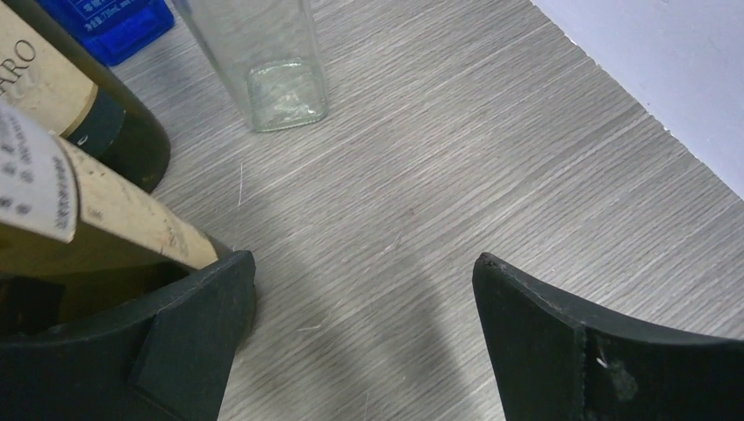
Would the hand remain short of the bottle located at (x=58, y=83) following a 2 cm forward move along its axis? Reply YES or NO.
YES
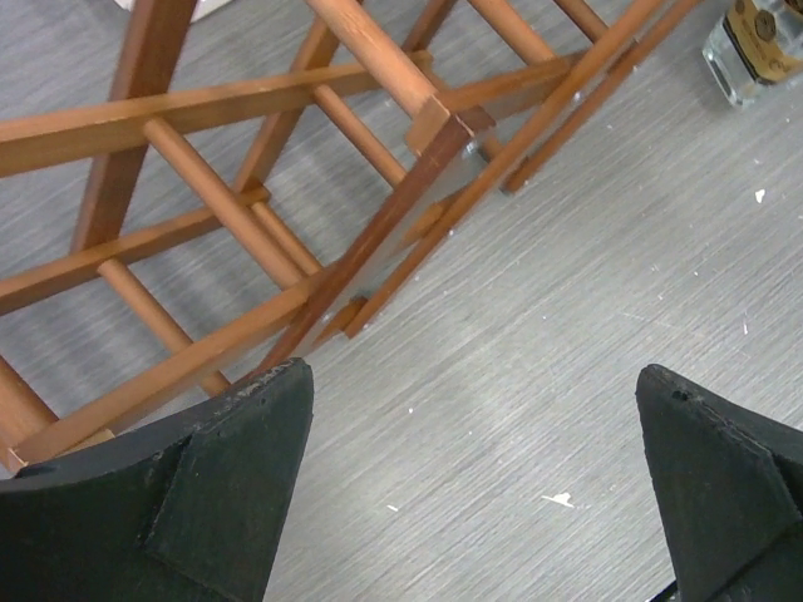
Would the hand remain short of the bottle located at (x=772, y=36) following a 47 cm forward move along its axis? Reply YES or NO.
NO
